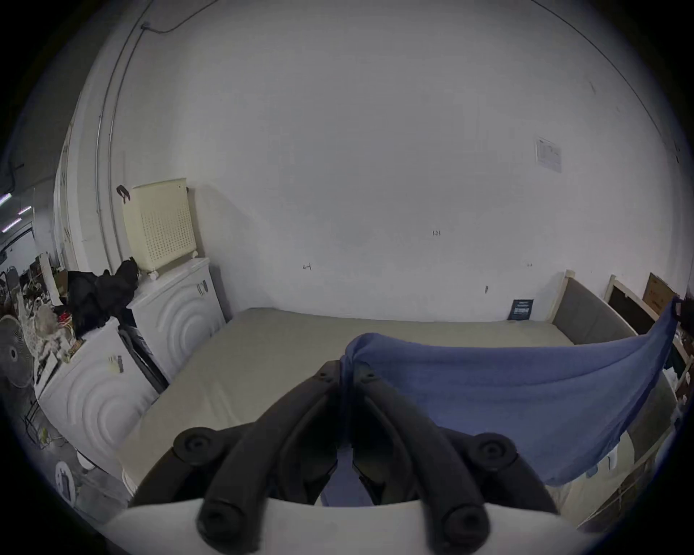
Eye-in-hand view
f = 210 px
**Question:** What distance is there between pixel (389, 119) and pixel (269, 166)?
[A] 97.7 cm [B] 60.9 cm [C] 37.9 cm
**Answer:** B

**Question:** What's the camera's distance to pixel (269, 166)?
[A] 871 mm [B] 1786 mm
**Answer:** A

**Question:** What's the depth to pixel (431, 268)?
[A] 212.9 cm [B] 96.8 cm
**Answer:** B

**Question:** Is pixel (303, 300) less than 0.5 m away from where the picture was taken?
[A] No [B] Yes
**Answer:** A

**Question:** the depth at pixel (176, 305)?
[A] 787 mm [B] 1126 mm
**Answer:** A

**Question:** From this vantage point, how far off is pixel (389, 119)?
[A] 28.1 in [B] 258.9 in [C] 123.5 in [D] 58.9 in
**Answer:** A

